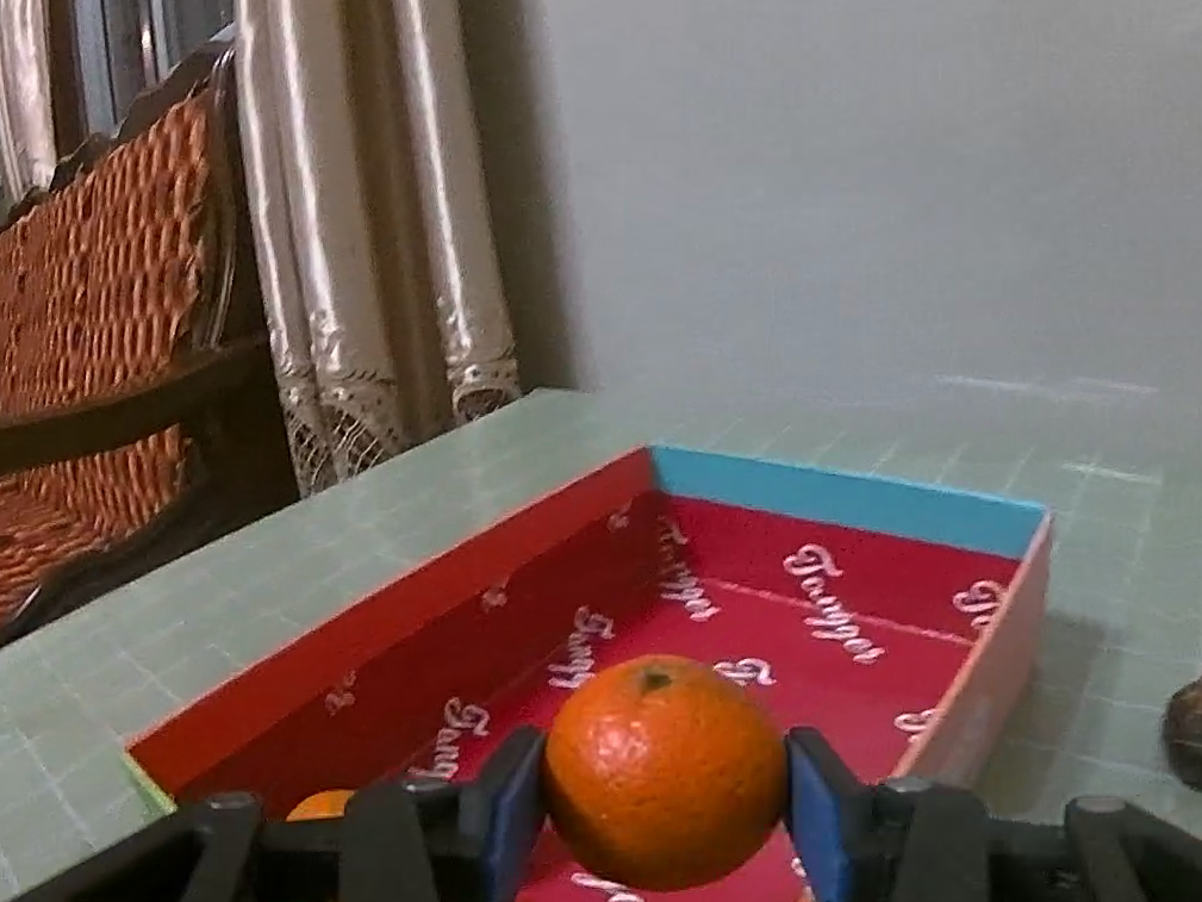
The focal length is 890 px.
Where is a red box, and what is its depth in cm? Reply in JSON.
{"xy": [882, 611], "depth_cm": 31.8}
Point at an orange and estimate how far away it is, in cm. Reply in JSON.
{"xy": [664, 767], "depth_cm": 11.4}
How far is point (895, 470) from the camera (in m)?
0.450
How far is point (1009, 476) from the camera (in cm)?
42.8
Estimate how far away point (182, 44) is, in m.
1.144
